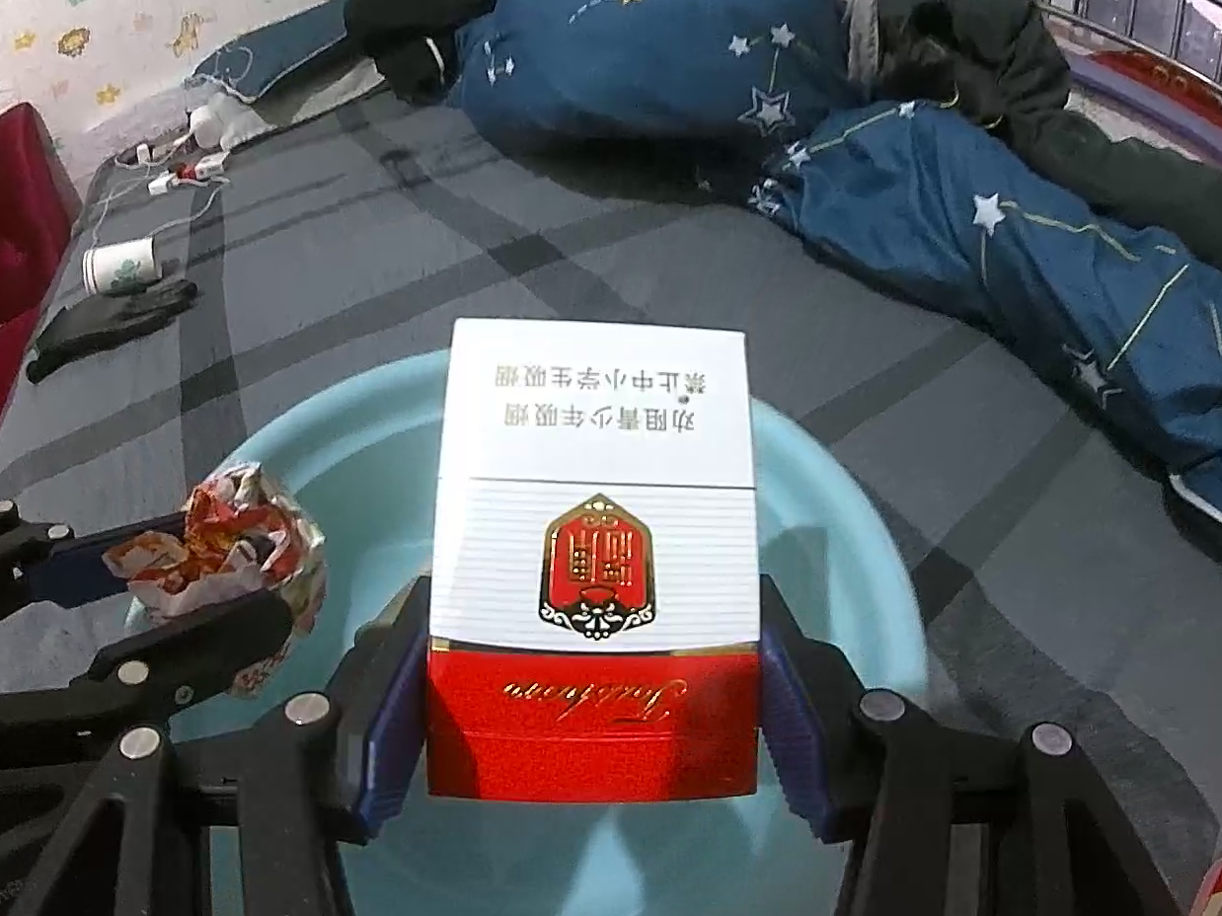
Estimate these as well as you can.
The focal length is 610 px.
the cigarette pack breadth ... 6 cm
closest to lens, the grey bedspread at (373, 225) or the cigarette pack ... The cigarette pack
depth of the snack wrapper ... 14 cm
